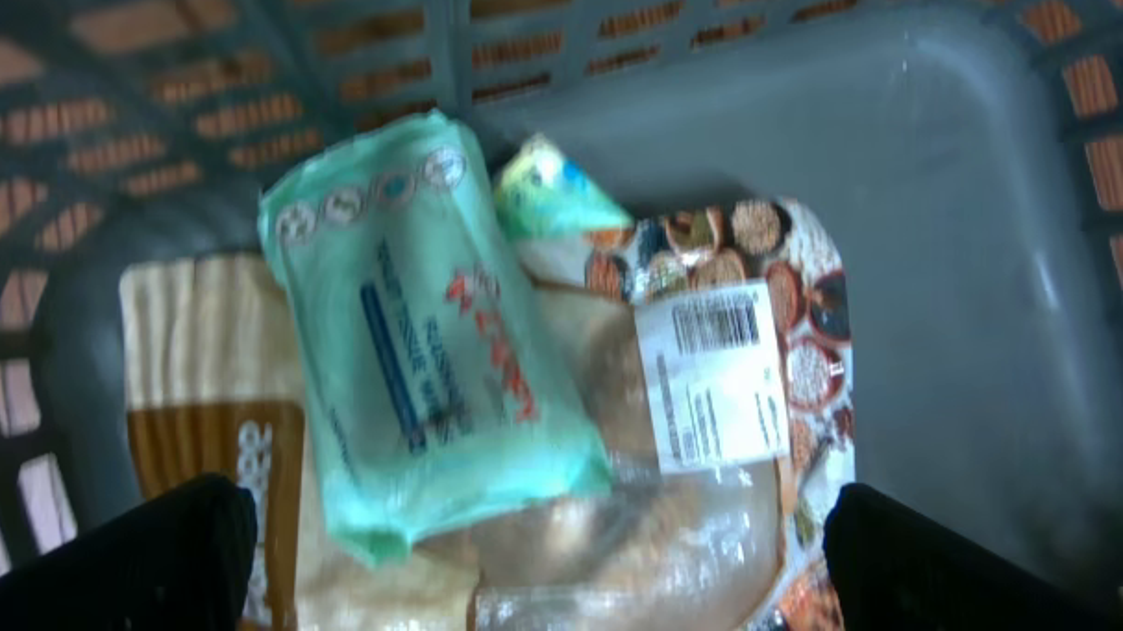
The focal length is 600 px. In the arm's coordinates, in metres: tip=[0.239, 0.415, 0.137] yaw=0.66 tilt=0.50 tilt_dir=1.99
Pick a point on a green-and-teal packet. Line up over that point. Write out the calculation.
Green-and-teal packet: pixel (454, 433)
Spot straight below the gripper: (501, 443)
Error right in the image ≈ -0.012 m
Error up in the image ≈ 0.003 m
Image right, in the arm's axes = (cos(yaw), sin(yaw)) = (cos(0.66), sin(0.66)) = (0.790, 0.613)
Image up, in the arm's axes = (-sin(yaw), cos(yaw)) = (-0.613, 0.790)
Move = error right × image right + error up × image up = -0.012 × (0.790, 0.613) + 0.003 × (-0.613, 0.790) = (-0.011, -0.005) m
Goal = tip + move = (0.239, 0.415) + (-0.011, -0.005) = (0.228, 0.410) m
Distance to move = √((-0.011)² + (-0.005)²) = 0.012 m
Lined up before the move (within 0.02 m)? 0.012 < 0.02, so yes
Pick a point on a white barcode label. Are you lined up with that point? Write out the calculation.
White barcode label: pixel (705, 332)
Spot straight below the gripper: (501, 443)
Error right in the image ≈ 0.058 m
Error up in the image ≈ 0.027 m
Image right, in the arm's axes = (cos(yaw), sin(yaw)) = (cos(0.66), sin(0.66)) = (0.790, 0.613)
Image up, in the arm's axes = (-sin(yaw), cos(yaw)) = (-0.613, 0.790)
Move = error right × image right + error up × image up = 0.058 × (0.790, 0.613) + 0.027 × (-0.613, 0.790) = (0.029, 0.057) m
Goal = tip + move = (0.239, 0.415) + (0.029, 0.057) = (0.268, 0.472) m
Distance to move = √(0.029² + 0.057²) = 0.064 m
Lined up (within 0.02 m)? 0.064 ≥ 0.02, so no
